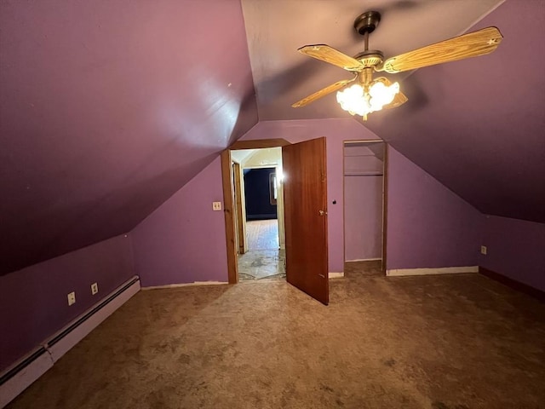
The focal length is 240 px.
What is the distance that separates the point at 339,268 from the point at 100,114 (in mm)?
3176

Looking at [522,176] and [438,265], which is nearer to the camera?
[522,176]

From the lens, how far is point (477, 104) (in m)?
1.70

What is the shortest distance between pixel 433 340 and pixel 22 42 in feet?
9.70

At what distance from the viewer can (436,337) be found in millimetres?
2072

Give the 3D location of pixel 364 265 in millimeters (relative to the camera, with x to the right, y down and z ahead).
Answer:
(1468, 976, 3789)

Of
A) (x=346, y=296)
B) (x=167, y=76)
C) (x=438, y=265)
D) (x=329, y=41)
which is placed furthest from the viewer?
(x=438, y=265)

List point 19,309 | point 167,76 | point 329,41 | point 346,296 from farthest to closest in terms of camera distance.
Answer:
point 346,296
point 19,309
point 329,41
point 167,76

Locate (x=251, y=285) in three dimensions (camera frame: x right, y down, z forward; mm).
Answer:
(-285, 1100, 3230)

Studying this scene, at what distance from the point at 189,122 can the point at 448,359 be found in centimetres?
263

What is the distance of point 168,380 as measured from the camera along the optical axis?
1729 mm

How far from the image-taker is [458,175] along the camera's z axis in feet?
9.07

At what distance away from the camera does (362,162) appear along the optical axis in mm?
3904

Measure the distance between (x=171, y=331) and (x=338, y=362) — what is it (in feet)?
5.16

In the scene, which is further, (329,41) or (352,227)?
(352,227)

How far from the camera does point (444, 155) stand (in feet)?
8.43

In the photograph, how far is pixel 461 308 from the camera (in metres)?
2.49

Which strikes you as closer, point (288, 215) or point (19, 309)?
point (19, 309)

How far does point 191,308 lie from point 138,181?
161 cm

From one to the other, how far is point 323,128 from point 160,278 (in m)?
3.00

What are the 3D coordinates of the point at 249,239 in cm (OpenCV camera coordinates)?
(-56, 88, 591)

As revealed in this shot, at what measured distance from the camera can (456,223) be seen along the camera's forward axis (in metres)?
3.32

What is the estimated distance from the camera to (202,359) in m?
1.92
